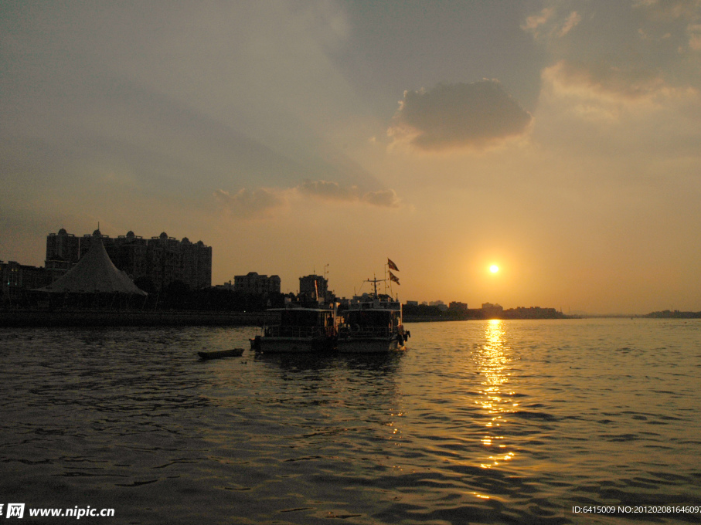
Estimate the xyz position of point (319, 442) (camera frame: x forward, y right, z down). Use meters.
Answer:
(13.30, -0.82, 4.77)

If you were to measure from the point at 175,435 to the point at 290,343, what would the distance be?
27.3 m

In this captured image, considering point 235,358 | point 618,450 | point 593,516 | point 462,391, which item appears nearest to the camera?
point 593,516

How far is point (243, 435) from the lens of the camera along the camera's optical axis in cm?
1384

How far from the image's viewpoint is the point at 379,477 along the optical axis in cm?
1044

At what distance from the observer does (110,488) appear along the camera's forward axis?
9.61 meters

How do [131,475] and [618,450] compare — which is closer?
[131,475]

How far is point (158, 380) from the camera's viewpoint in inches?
1006

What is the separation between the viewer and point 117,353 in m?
40.6

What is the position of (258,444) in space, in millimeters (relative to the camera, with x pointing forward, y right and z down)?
(12932, -2369, 4697)

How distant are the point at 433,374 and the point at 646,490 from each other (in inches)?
819

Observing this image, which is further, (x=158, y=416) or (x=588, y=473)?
(x=158, y=416)

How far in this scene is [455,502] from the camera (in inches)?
357

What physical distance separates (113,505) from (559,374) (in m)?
27.3

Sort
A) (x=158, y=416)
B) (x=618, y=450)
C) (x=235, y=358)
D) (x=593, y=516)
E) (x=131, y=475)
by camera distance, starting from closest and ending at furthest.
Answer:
1. (x=593, y=516)
2. (x=131, y=475)
3. (x=618, y=450)
4. (x=158, y=416)
5. (x=235, y=358)

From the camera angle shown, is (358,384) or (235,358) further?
(235,358)

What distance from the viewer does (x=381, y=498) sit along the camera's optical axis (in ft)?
30.5

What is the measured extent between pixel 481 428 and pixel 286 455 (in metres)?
6.37

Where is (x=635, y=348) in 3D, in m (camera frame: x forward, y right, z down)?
(55.81, 31.49, 9.57)

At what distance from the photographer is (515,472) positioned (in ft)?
35.5

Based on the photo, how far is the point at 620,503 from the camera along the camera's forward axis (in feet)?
30.2

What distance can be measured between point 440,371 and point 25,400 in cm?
2238

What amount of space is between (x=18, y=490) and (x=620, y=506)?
11.2 m
